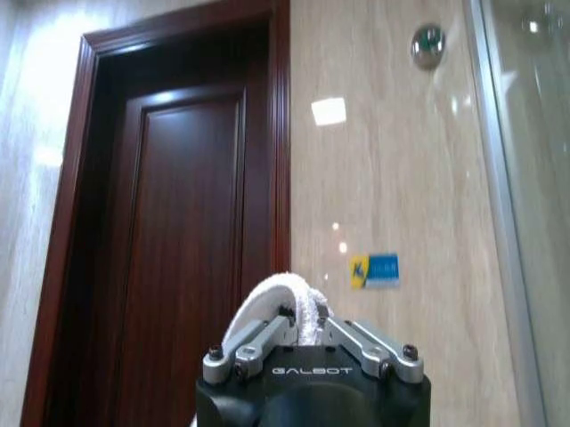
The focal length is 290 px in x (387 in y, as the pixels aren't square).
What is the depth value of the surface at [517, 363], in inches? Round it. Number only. 24
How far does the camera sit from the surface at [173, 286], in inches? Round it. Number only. 37
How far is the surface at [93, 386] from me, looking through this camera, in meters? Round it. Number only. 0.93
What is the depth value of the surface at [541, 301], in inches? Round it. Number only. 24
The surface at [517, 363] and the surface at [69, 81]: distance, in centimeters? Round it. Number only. 160
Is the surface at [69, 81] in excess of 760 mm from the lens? Yes.
